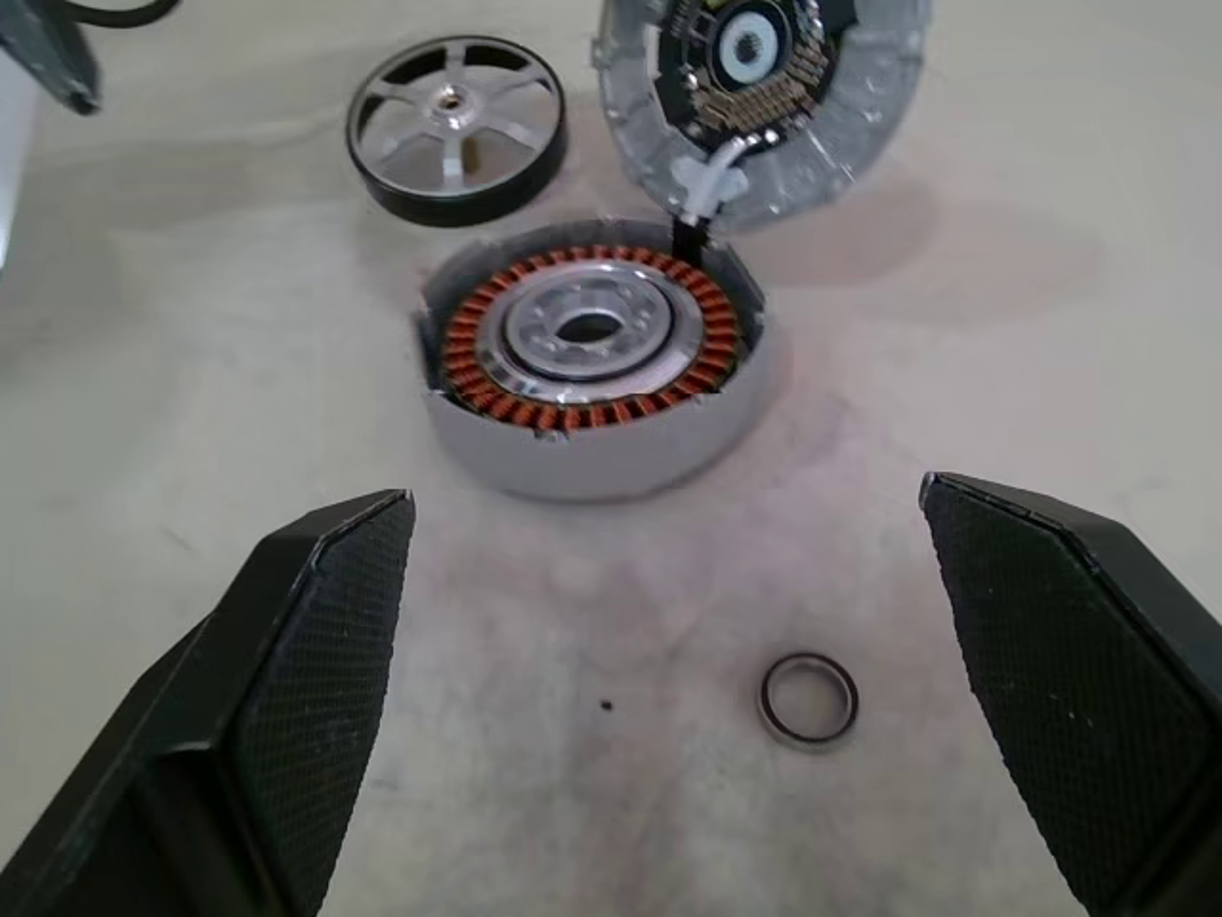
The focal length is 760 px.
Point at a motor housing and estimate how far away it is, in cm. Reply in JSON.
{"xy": [594, 371], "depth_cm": 18.9}
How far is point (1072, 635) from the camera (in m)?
0.072
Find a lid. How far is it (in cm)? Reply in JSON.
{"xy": [764, 86], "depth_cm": 19.5}
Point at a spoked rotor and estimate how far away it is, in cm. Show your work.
Pixel: (457, 128)
Edge pixels: (346, 130), (564, 130)
Apparent span = 564 - 346 = 218 px
Actual span ~ 8.4 cm
Depth = focal length * actual span / apparent span = 760 * 8.4 / 218 = 29.3 cm
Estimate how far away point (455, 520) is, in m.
0.199
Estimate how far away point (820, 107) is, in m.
0.186
